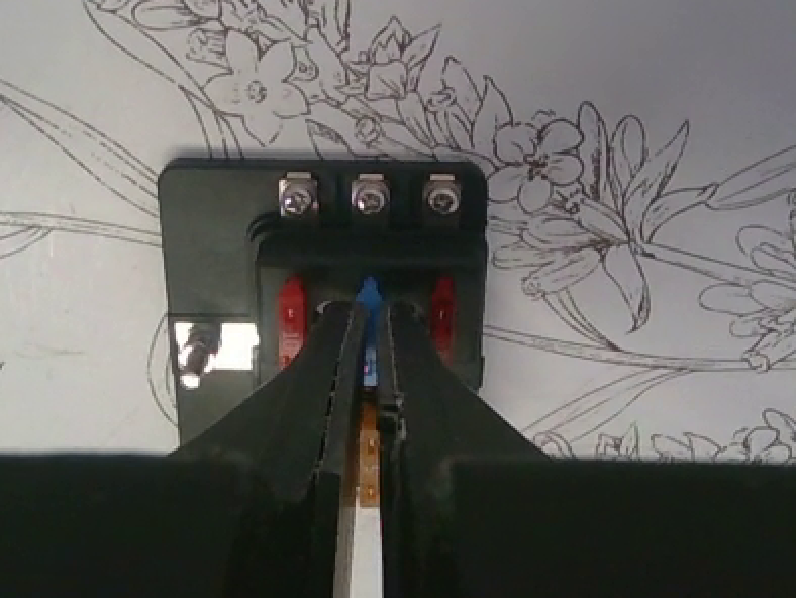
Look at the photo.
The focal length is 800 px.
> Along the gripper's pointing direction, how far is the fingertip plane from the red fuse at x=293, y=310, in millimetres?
8 millimetres
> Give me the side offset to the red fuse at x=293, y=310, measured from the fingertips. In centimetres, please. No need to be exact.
1 centimetre to the left
